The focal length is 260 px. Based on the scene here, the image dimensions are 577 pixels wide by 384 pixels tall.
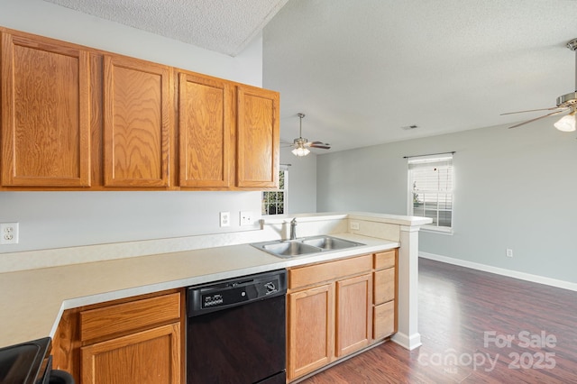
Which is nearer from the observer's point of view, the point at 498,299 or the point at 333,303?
the point at 333,303

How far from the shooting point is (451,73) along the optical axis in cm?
303

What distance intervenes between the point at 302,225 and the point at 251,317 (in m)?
1.10

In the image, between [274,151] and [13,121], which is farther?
[274,151]

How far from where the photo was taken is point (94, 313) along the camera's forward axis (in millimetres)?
1178

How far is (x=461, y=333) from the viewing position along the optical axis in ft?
8.34

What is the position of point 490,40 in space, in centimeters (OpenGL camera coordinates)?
(183, 137, -239)

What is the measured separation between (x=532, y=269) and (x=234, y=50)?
5071 mm

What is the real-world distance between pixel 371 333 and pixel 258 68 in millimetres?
2450

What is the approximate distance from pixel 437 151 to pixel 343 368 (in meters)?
4.42

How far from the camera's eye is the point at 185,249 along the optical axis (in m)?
1.96

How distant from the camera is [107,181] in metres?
1.49

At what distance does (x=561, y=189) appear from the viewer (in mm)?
3727

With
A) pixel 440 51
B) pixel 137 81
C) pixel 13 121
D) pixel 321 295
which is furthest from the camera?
pixel 440 51

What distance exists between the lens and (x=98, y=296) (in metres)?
1.18

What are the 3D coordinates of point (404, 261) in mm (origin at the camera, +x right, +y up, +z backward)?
(1012, -611, -2312)

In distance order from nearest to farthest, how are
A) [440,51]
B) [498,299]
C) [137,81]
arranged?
[137,81], [440,51], [498,299]

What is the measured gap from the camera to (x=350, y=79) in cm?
341

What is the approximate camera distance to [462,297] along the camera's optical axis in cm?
340

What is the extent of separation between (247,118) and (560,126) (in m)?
2.69

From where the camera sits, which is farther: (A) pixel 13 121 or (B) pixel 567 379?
(B) pixel 567 379

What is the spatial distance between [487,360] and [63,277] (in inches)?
120

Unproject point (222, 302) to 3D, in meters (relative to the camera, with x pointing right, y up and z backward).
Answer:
(-0.36, -0.60, -1.45)
